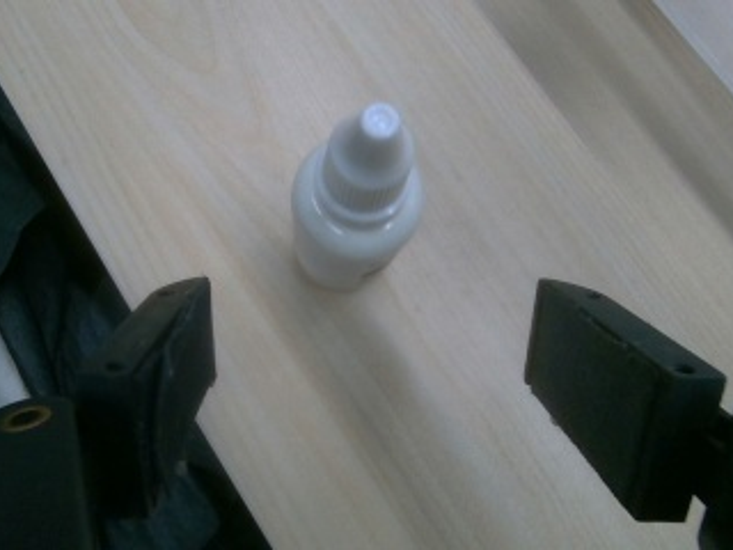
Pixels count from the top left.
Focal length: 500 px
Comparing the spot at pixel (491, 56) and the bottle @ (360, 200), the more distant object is the spot at pixel (491, 56).
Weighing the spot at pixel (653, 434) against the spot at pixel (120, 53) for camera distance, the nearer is the spot at pixel (653, 434).
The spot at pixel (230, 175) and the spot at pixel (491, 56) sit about 10.1 cm from each other.
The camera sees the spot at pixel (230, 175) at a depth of 16.1 cm.
